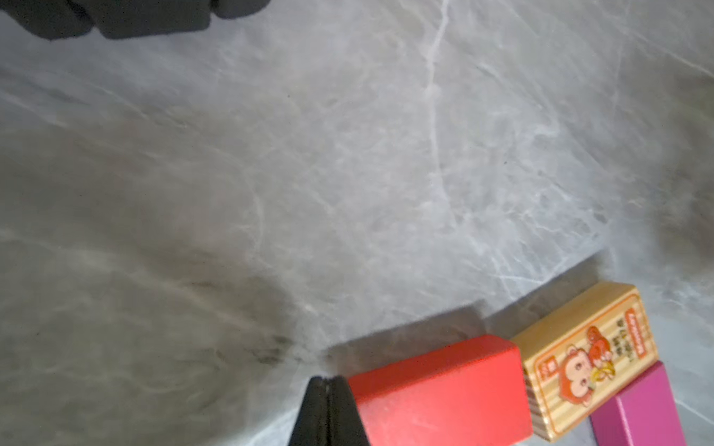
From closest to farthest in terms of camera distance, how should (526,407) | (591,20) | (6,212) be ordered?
(6,212) → (526,407) → (591,20)

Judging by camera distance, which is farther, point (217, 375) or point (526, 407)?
point (526, 407)

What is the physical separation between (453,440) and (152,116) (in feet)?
0.434

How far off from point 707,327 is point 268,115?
0.731ft

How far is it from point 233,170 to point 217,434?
7.5cm

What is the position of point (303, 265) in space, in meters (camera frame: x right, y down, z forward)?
(-0.018, 0.013, 0.118)

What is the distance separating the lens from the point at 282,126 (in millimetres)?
115

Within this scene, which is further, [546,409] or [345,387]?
[546,409]

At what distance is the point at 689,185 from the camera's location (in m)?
0.188

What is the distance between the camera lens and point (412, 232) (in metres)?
0.133

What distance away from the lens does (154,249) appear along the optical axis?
10.1cm

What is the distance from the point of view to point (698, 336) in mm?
187

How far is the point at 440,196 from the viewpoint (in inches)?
5.39

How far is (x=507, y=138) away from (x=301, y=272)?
97 millimetres

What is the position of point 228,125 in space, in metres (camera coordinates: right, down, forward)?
(-0.041, -0.029, 0.109)

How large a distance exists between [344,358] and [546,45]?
147 mm

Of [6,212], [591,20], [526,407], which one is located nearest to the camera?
[6,212]

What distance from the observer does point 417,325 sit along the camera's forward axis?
0.133 meters

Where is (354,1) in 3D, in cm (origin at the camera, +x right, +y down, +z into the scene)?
(-0.1, -7.6, 12.5)

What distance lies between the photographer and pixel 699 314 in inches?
7.37

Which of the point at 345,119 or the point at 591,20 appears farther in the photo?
the point at 591,20

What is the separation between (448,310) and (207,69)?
0.376 ft

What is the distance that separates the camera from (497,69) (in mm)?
148
